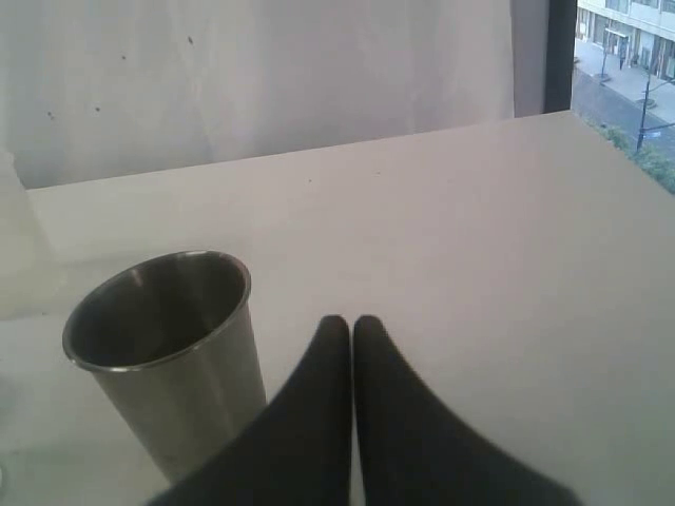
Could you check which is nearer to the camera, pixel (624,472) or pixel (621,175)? I'd say pixel (624,472).
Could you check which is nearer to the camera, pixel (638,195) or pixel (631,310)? I'd say pixel (631,310).
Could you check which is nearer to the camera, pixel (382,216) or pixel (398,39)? I'd say pixel (382,216).
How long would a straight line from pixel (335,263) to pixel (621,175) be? Roughly 33.5 centimetres in a straight line.
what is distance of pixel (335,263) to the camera About 49.8 centimetres from the camera.
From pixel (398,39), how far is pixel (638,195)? The distance is about 40.5 centimetres.
